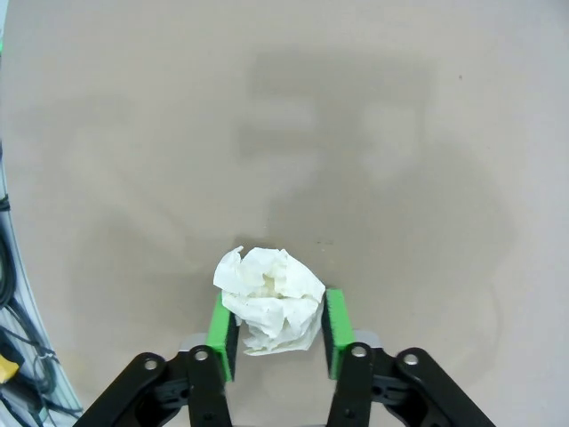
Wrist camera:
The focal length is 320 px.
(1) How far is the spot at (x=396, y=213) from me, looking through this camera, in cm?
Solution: 14.0 centimetres
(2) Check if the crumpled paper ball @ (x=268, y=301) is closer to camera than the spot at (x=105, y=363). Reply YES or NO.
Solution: YES
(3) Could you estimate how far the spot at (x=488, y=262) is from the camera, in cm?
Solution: 14.0 centimetres
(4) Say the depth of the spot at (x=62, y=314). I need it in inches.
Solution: 7.2 inches
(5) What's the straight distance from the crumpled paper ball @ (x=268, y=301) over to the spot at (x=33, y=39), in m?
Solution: 0.214 metres
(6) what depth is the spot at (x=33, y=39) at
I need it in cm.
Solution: 13.5 centimetres
